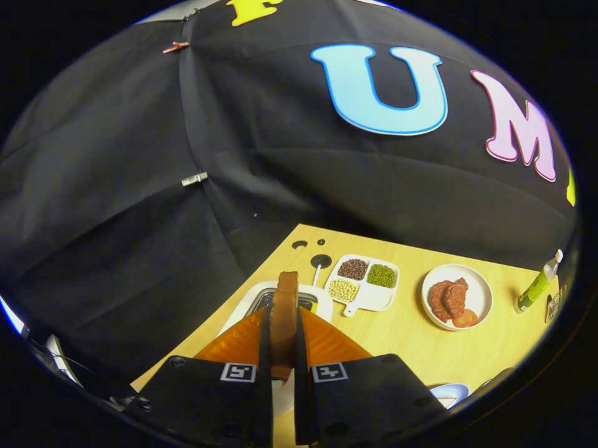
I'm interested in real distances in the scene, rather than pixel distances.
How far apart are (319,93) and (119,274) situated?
0.849m

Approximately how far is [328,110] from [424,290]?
1.777 feet

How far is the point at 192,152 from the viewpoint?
638mm

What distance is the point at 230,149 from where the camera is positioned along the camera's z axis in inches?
25.52

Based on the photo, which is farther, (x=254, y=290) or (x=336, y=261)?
(x=336, y=261)

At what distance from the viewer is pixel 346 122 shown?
1.469 feet

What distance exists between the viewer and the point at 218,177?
70.6 centimetres

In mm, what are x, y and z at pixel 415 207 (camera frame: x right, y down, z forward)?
(319, -55, 495)

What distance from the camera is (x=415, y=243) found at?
55.3 cm

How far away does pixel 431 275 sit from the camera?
388mm

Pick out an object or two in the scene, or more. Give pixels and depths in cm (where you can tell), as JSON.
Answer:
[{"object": "wooden table", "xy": [410, 342], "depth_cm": 27.4}, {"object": "green bottle", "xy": [538, 283]}, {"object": "white toaster", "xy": [320, 297], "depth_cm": 23.5}]

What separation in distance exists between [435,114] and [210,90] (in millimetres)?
693

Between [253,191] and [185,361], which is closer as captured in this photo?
[185,361]

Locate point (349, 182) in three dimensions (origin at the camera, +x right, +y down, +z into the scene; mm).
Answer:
(142, -134, 554)

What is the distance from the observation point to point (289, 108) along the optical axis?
0.482 metres

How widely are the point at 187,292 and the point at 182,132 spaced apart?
2.344ft

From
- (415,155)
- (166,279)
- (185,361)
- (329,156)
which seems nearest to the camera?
(185,361)

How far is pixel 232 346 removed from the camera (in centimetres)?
8.5
